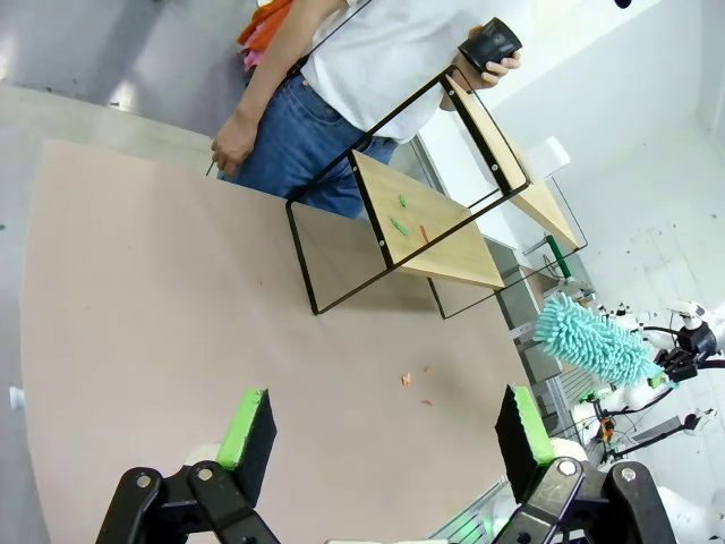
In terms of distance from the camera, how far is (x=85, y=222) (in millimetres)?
396

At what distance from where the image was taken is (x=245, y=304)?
52.8cm

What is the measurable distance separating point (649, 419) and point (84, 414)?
142.21 inches

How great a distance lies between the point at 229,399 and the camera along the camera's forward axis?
444 mm

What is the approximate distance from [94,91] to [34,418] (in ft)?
6.203

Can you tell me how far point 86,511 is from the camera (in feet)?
0.873

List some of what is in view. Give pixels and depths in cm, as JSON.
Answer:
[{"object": "tabletop", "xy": [171, 319], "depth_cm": 43.5}]

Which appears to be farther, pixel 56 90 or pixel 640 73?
pixel 640 73

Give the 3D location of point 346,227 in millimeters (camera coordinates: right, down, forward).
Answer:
(-32, -98, 792)

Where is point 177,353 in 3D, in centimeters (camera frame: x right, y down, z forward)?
(-20.6, 8.4, 42.1)

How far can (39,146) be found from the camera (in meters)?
1.196

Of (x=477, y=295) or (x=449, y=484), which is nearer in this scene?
(x=449, y=484)

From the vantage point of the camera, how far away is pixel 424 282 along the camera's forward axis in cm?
92.2

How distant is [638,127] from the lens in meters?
2.705

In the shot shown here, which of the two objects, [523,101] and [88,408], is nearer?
[88,408]

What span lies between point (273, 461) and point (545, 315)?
0.489 metres

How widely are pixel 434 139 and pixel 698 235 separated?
276.5 centimetres

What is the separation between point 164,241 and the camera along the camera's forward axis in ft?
1.554
